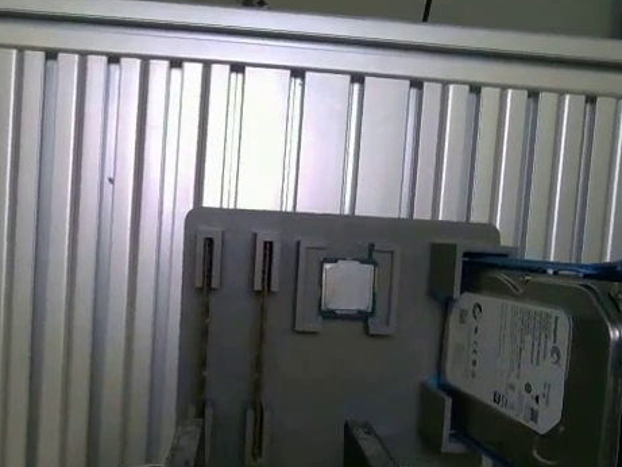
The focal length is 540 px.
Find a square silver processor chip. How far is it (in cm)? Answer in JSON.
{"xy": [348, 277], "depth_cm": 33.4}
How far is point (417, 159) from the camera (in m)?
0.351
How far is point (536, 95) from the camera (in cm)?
35.6
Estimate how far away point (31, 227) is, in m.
0.344
